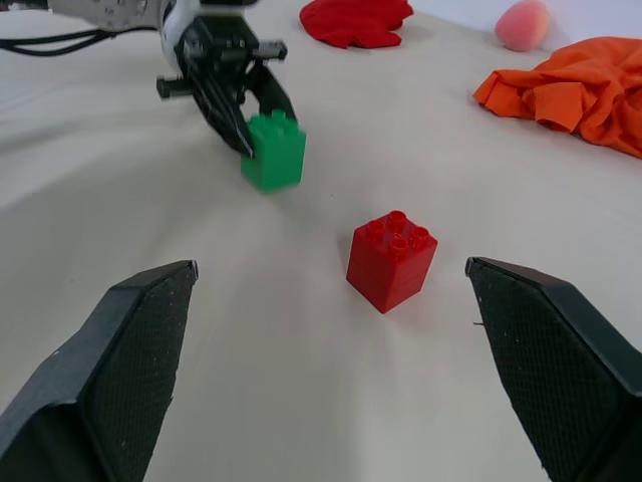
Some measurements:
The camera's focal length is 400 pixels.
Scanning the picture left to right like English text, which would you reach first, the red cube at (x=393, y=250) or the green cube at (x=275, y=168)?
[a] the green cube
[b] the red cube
a
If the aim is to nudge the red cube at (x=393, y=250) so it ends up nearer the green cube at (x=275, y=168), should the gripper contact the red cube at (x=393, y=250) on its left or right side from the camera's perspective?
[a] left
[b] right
b
